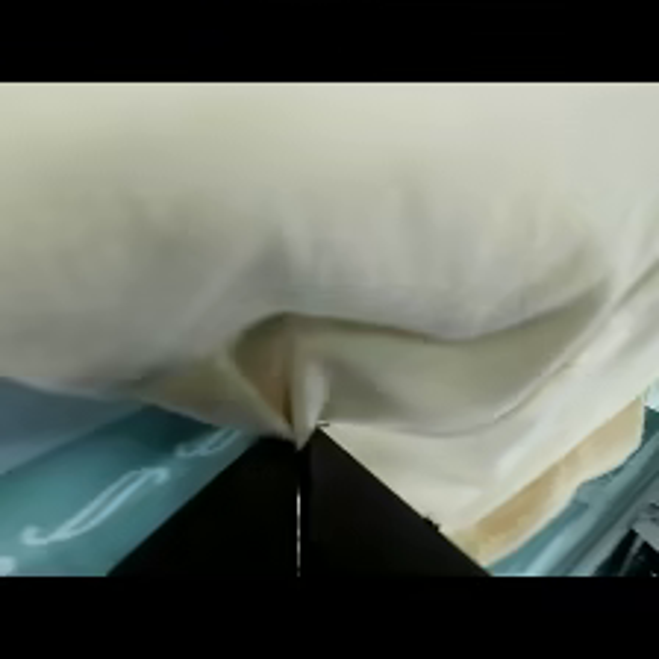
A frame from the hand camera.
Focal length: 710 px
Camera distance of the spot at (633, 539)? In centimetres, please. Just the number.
61.3
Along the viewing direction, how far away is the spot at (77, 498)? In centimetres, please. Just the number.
13.7
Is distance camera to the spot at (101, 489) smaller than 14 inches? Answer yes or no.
Yes.
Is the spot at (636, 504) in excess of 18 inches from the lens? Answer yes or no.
Yes.
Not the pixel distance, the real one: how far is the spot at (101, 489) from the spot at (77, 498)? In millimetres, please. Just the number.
5
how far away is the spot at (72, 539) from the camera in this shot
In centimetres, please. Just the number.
14.0
